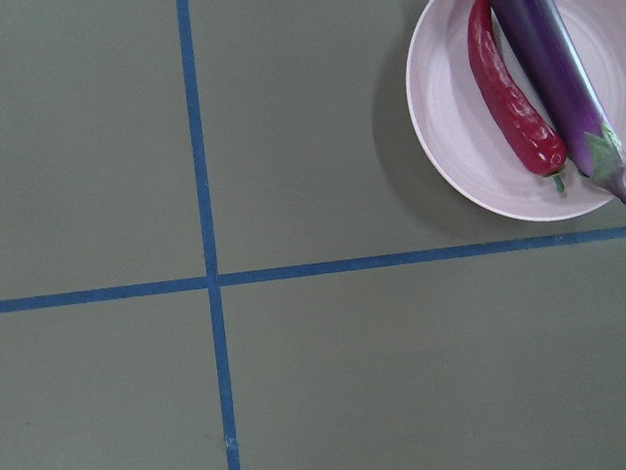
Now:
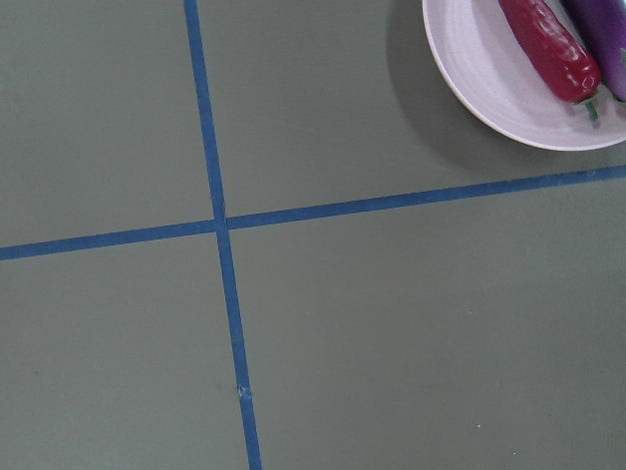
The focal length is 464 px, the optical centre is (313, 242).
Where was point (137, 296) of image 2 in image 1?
[129, 350]
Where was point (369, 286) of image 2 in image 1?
[352, 342]
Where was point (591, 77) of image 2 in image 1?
[558, 154]
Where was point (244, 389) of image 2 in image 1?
[231, 440]
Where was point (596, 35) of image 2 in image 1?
[563, 117]
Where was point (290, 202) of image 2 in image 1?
[279, 260]
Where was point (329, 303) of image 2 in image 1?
[314, 358]
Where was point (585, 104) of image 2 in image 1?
[553, 177]
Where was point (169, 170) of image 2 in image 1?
[165, 228]
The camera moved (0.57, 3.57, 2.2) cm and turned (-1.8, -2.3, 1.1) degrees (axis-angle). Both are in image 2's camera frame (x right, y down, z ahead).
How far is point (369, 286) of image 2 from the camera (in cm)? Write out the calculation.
Same point in image 1: (352, 342)
Lens distortion: small
Corrected for the turn = (352, 342) rotated by (1.8, 2.3, -1.1) degrees = (372, 326)
Disparity in y = 326 - 286 = 40 px
Pixels from centre = 326 - 242 = 84 px
Depth = (focal length * move down - pixels from centre * move ahead) / disparity = (464 * 3.57 - 84 * 2.2) / 40 = (1656.48 - 184.8) / 40 = 1471.68 / 40 = 36.8 cm
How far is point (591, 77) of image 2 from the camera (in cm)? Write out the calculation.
Same point in image 1: (558, 154)
Lens distortion: small
Corrected for the turn = (558, 154) rotated by (1.8, 2.3, -1.1) degrees = (582, 132)
Disparity in y = 132 - 77 = 55 px
Pixels from centre = 132 - 242 = -110 px
Depth = (focal length * move down - pixels from centre * move ahead) / disparity = (464 * 3.57 - (-110) * 2.2) / 55 = (1656.48 - (-242)) / 55 = 1898.48 / 55 = 34.5 cm
